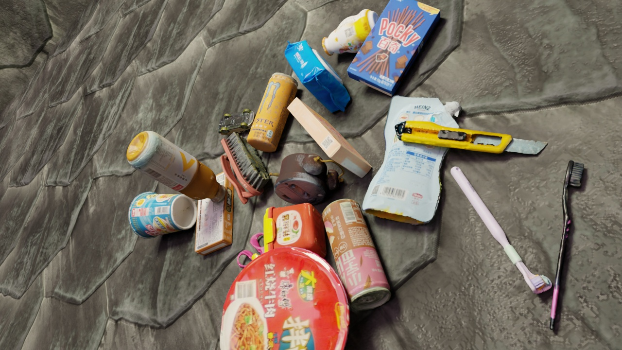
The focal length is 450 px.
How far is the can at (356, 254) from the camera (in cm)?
60.5
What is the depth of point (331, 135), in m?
0.699
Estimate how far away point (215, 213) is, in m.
0.843
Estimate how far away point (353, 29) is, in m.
0.767
